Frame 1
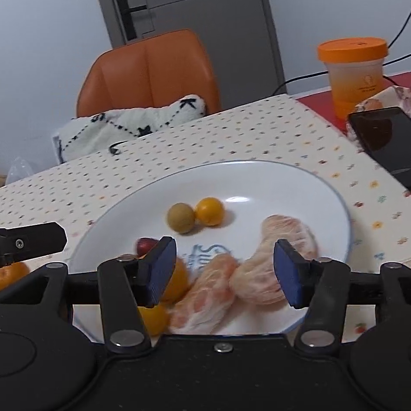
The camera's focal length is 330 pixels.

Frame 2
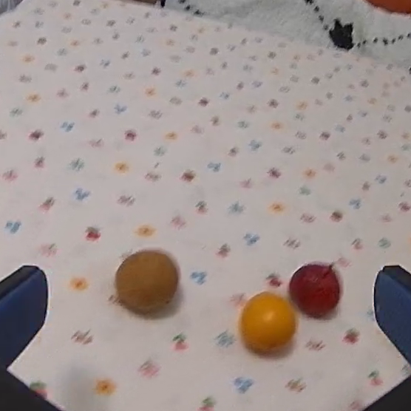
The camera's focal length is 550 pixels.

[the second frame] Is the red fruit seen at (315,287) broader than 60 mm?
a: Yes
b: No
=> b
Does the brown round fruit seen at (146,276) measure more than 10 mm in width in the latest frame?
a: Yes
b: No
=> a
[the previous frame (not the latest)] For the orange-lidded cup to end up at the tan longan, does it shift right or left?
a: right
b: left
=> b
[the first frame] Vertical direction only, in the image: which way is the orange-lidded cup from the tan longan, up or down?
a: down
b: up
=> b
